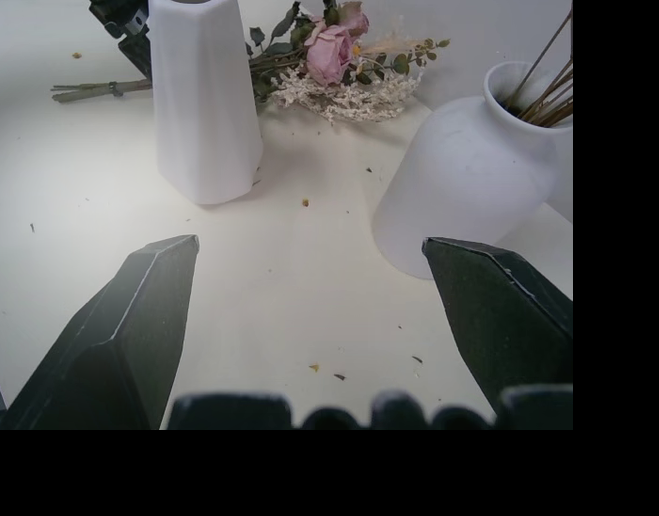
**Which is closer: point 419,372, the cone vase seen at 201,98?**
cone vase seen at 201,98

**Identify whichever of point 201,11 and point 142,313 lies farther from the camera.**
point 201,11

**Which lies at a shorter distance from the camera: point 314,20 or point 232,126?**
point 232,126

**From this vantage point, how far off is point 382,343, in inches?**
9.9

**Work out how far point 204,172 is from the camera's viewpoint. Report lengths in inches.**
10.0

